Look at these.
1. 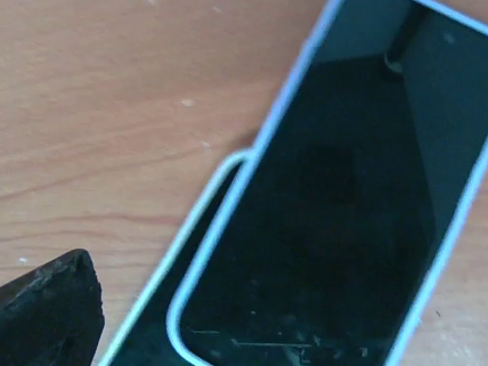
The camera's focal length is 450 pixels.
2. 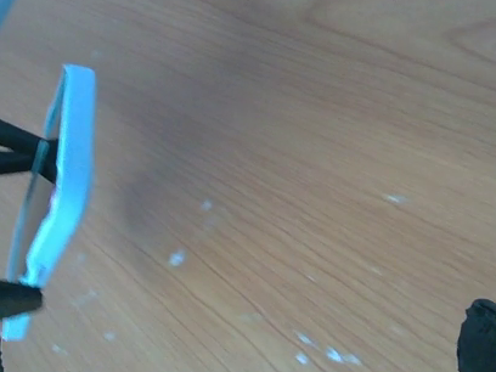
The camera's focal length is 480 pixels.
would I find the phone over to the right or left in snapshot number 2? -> left
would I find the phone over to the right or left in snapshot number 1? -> right
